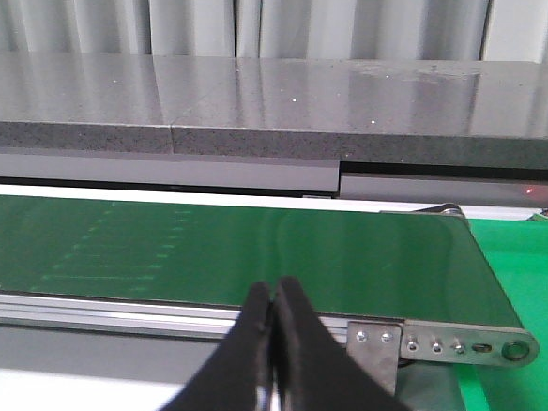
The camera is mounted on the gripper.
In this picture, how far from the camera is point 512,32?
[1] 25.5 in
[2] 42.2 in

[2] 42.2 in

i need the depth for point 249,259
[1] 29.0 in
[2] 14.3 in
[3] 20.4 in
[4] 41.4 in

[2] 14.3 in

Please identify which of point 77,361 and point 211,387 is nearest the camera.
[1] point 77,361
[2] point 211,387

[2] point 211,387

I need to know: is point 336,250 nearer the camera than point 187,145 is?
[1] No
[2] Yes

[2] Yes

